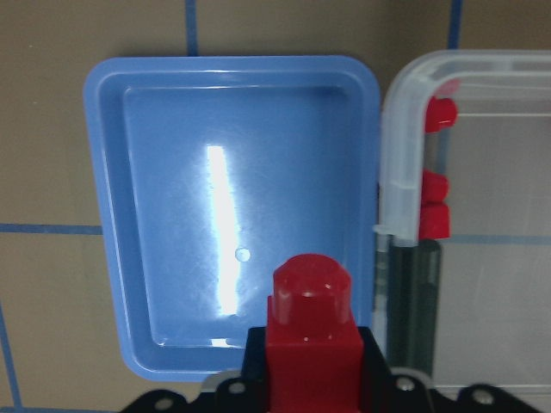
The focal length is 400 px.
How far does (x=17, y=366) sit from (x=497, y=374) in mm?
558

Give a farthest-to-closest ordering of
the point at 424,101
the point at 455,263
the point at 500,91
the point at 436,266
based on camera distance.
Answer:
1. the point at 455,263
2. the point at 500,91
3. the point at 436,266
4. the point at 424,101

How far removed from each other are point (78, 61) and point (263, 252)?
256 millimetres

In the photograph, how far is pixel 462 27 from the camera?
0.36 m

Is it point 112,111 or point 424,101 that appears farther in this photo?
point 112,111

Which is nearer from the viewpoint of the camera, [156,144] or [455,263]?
[156,144]

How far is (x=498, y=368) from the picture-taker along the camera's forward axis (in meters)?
0.45

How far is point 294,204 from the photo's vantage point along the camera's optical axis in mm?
404

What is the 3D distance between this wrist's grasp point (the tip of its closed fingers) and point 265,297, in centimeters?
27.6

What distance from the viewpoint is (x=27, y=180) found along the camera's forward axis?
407 millimetres

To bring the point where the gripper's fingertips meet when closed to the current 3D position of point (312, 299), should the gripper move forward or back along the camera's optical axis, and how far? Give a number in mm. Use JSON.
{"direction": "back", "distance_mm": 31}

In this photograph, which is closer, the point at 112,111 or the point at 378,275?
the point at 378,275

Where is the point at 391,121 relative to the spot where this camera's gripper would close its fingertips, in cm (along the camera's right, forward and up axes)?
(5.1, 6.2, 10.6)

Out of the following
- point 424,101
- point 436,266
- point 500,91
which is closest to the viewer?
point 424,101

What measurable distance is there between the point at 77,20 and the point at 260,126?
7.58 inches

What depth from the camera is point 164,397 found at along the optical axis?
10.6 centimetres

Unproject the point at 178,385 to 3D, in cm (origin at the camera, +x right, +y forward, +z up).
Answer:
(-11.6, 46.9, -20.9)

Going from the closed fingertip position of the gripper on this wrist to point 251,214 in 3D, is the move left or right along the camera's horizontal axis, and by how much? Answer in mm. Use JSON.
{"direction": "left", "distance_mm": 39}

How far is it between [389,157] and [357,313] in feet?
0.74

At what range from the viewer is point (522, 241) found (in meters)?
0.41

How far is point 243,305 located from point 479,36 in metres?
0.35

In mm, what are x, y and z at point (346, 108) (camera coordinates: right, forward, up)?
(65, 378, 94)

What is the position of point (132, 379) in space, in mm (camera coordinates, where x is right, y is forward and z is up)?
(-171, 469, -201)

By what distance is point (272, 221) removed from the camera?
1.344 feet

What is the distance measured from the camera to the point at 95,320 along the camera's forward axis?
44.8cm

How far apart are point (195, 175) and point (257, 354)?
0.941 feet

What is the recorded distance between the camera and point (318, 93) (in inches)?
14.77
